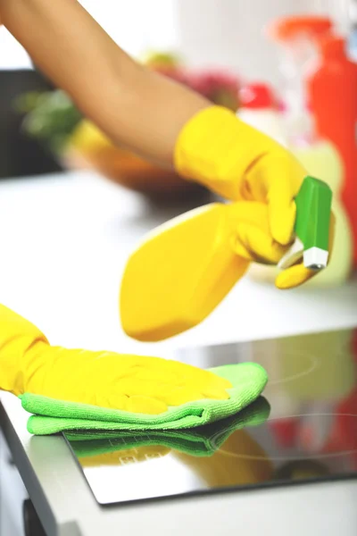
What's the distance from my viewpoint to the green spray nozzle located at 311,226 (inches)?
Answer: 43.6 in.
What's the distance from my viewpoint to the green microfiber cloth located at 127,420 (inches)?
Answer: 41.5 in.
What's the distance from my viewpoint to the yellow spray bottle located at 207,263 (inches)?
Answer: 46.3 in.
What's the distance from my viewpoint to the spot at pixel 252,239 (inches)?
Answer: 45.3 in.
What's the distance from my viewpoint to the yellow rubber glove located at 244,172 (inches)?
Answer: 48.3 in.
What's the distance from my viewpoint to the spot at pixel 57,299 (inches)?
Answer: 60.3 in.
